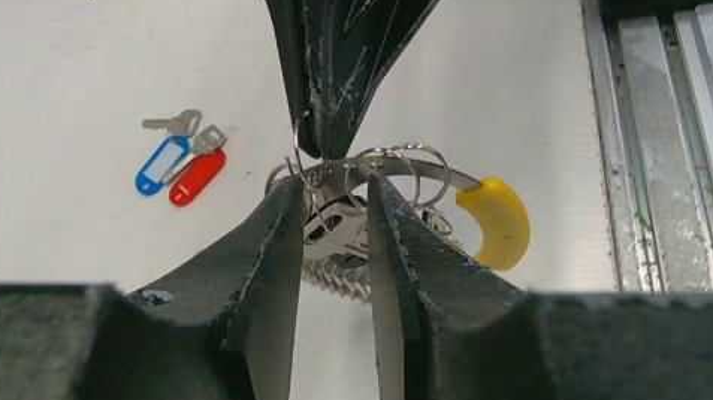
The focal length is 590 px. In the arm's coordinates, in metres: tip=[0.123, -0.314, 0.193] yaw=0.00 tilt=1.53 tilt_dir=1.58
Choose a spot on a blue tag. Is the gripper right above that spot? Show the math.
Blue tag: pixel (175, 148)
Going straight down, the gripper lands at: (465, 362)
Gap right in the image ≈ -0.185 m
Gap up in the image ≈ 0.158 m
Image right, in the arm's axes = (cos(yaw), sin(yaw)) = (cos(0.00), sin(0.00)) = (1.000, 0.000)
Image up, in the arm's axes = (-sin(yaw), cos(yaw)) = (0.000, 1.000)
Move = gap right × image right + gap up × image up = -0.185 × (1.000, 0.000) + 0.158 × (0.000, 1.000) = (-0.185, 0.158) m
Target = tip + move = (0.123, -0.314) + (-0.185, 0.158) = (-0.062, -0.156) m
Distance to move = √((-0.185)² + 0.158²) = 0.243 m
Lined up (within 0.02 m)? 0.243 ≥ 0.02, so no
